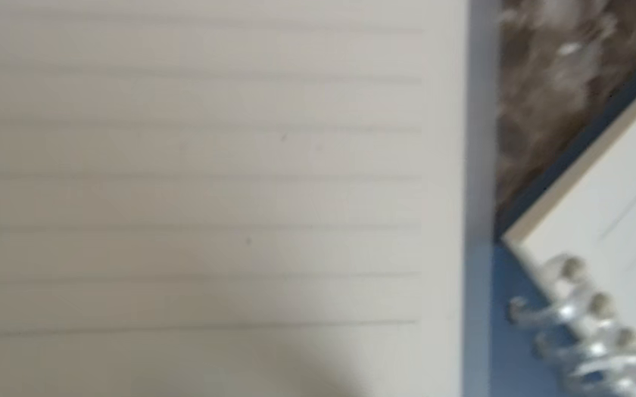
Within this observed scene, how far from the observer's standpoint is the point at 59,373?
0.087 m

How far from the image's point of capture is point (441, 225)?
0.348 feet

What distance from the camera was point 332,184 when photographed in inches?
3.91

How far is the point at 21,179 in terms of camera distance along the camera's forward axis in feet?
0.273

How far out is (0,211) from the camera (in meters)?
0.083

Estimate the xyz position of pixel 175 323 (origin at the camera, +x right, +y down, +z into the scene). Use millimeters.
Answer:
(-27, 22, 93)

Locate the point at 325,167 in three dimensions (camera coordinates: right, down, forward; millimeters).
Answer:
(1, -6, 99)

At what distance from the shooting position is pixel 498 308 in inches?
4.52

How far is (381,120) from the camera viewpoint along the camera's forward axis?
10.1 centimetres

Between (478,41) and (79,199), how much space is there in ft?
0.265

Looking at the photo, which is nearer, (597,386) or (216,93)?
(216,93)

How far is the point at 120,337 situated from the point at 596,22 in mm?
115

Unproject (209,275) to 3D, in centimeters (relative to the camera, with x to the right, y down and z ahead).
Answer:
(-2.1, 1.3, 9.4)

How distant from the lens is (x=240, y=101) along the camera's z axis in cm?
9.3

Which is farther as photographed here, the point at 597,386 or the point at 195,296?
the point at 597,386

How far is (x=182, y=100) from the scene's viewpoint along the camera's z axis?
9.0cm

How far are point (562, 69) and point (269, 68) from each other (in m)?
0.064

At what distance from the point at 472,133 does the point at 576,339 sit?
1.97 inches
